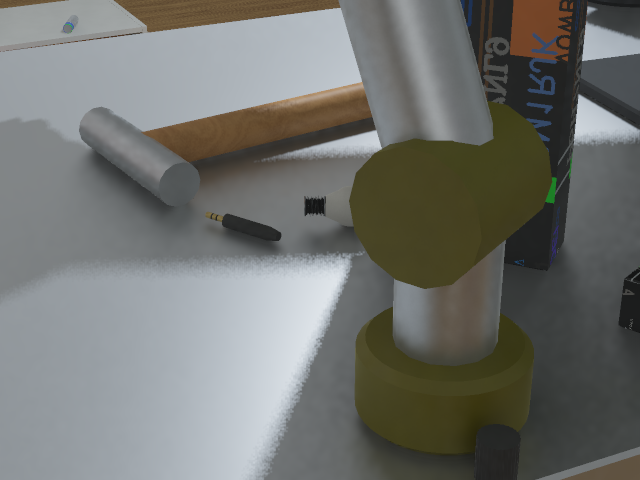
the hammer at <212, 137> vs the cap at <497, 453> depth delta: 0.286 m
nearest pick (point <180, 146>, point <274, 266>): Point <274, 266>
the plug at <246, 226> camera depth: 0.649 m
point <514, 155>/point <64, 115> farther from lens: Point <64, 115>
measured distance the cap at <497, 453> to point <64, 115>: 0.473 m
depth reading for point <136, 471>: 0.466 m
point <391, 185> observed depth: 0.437 m
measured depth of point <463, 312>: 0.460 m
